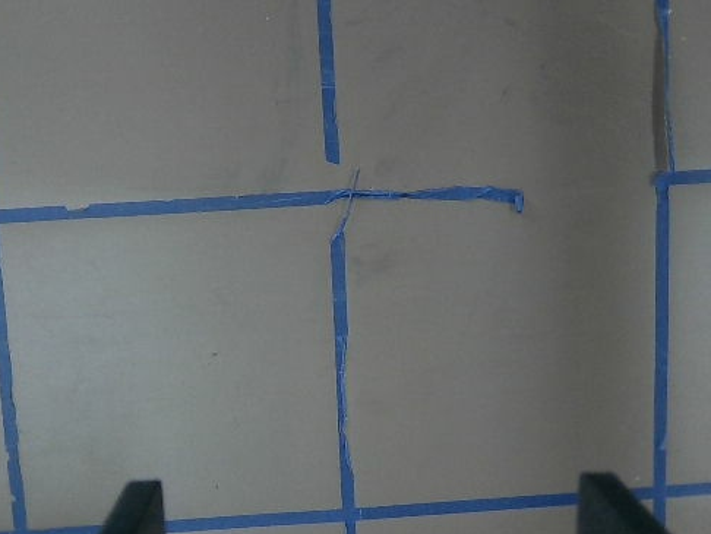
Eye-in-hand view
range the surface at <179, 234> to the surface at <521, 132> (metres)	0.255
the surface at <63, 458> / the surface at <422, 237> distance (metres)	0.310
the surface at <422, 237> depth (metres)	0.494
